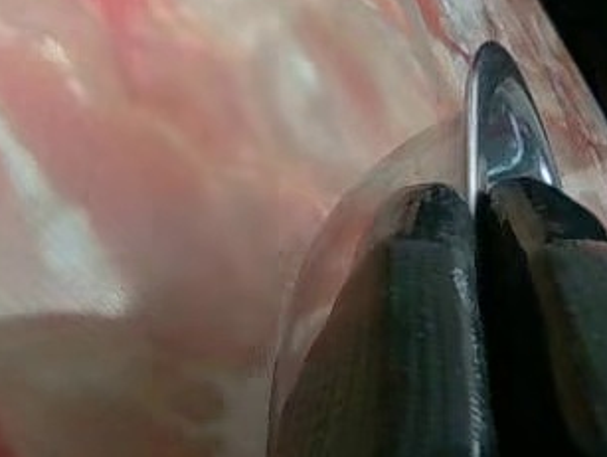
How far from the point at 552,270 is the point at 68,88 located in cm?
15.1

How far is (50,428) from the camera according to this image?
15.5 centimetres

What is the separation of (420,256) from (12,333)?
0.11 metres

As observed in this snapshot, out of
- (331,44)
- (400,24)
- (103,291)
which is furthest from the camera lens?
(400,24)

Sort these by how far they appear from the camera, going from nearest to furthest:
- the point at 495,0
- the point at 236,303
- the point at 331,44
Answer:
the point at 236,303
the point at 331,44
the point at 495,0

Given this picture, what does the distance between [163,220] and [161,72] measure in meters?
0.05

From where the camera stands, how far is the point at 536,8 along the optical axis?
0.72m

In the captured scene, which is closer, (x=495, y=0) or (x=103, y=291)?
(x=103, y=291)

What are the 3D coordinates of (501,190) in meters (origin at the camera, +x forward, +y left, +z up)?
(0.093, -0.024, 0.004)

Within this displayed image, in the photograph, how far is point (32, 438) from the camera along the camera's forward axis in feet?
0.50

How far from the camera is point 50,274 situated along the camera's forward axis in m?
0.17

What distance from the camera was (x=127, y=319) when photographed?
0.591 ft

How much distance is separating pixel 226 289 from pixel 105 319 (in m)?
0.04

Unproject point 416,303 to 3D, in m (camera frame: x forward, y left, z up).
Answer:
(0.066, -0.009, -0.006)

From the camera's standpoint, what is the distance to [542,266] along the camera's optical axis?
6.9cm

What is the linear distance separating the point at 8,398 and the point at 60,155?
56mm

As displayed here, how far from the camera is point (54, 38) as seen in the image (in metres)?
0.20

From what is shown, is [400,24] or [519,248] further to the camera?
[400,24]

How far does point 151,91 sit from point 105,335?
0.238 feet

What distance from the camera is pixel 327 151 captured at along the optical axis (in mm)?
284

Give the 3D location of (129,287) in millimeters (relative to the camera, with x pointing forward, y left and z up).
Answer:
(184, 38, -13)

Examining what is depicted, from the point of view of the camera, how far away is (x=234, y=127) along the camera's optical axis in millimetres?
243

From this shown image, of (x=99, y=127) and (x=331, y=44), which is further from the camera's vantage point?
(x=331, y=44)
